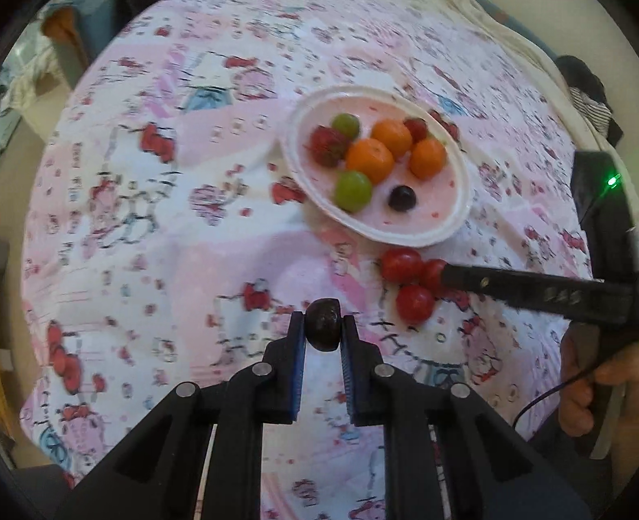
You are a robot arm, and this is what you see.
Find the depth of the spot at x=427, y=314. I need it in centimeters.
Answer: Depth: 17.5 centimeters.
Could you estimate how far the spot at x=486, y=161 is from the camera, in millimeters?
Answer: Depth: 257 millimeters.
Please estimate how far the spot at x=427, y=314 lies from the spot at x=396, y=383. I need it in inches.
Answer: Roughly 4.7 inches in a straight line.
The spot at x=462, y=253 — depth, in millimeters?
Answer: Roughly 222 millimeters.
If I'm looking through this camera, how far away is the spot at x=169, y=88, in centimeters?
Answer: Its depth is about 19.0 centimeters.
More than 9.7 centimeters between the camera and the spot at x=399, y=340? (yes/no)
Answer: yes
